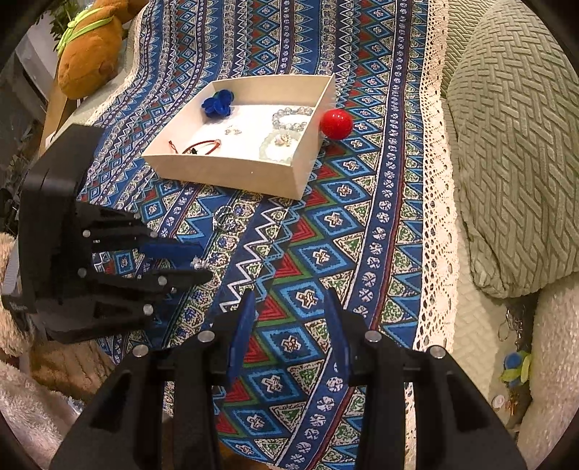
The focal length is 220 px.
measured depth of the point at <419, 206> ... 18.7 centimetres
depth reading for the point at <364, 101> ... 27.3 centimetres
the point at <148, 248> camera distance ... 15.8 centimetres
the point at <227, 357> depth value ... 6.8 centimetres
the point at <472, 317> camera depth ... 13.1 centimetres
